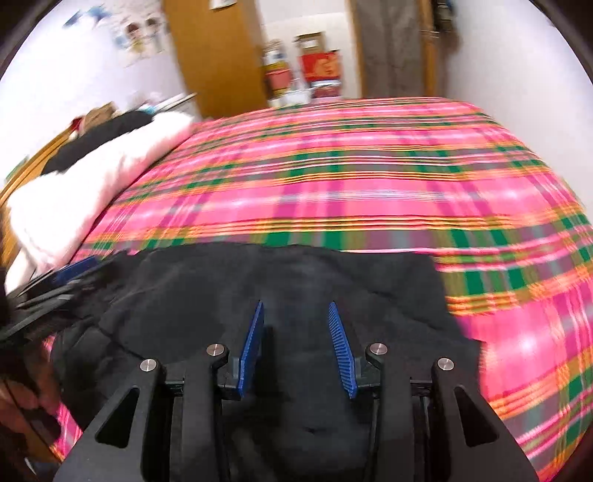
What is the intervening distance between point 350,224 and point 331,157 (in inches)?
9.06

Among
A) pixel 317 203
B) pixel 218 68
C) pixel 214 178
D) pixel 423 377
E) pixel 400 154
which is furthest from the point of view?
pixel 218 68

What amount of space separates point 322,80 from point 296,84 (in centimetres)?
27.8

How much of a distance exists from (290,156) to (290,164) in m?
0.04

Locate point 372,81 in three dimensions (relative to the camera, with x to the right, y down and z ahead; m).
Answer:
(0.861, -1.907, 1.938)

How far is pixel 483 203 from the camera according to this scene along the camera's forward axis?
292mm

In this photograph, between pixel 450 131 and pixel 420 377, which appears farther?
pixel 450 131

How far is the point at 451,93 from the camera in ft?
4.80

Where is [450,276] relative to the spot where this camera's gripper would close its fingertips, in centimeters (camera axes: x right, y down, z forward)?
(19.1, -0.5, 10.6)

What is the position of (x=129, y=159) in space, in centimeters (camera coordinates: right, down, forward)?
(-60.1, -33.1, 62.2)

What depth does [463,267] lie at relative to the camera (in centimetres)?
23.7

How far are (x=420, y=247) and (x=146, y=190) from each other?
726 mm

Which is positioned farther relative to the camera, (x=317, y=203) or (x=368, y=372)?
(x=317, y=203)

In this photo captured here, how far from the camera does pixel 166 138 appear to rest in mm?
757

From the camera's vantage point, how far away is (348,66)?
68.95 inches

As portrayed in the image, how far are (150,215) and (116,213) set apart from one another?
214 mm

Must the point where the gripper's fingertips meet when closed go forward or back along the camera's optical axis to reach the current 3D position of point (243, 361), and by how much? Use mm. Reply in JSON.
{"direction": "back", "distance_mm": 56}

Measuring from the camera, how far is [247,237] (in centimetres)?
34.7

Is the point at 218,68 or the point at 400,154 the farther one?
the point at 218,68

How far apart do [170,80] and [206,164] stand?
68.03 inches

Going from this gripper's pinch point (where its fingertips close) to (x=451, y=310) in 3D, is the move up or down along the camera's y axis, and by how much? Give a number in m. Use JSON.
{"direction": "down", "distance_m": 0.030}

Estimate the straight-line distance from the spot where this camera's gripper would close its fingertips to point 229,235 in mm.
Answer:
260

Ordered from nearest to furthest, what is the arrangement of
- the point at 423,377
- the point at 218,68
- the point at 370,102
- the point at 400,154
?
the point at 423,377
the point at 400,154
the point at 370,102
the point at 218,68

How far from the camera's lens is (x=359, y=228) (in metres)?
0.32

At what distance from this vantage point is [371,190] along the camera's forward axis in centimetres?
36.8

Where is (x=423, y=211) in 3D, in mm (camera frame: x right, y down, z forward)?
(198, -61, 313)

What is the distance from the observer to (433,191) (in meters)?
0.34
